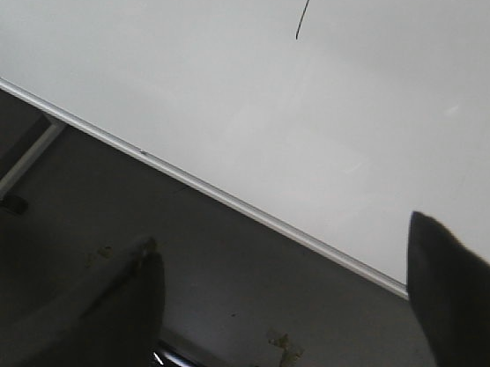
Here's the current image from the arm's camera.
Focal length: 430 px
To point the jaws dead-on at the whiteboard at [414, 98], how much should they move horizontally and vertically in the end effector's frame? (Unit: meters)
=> Go 0.115m right and 0.025m down.
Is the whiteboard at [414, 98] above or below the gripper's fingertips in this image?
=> The whiteboard at [414, 98] appears above the gripper's fingertips in the image.
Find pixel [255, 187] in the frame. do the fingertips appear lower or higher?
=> The fingertips are lower in the frame.
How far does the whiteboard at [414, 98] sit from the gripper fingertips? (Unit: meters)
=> Distance from the fingertips to the whiteboard: 0.304m.
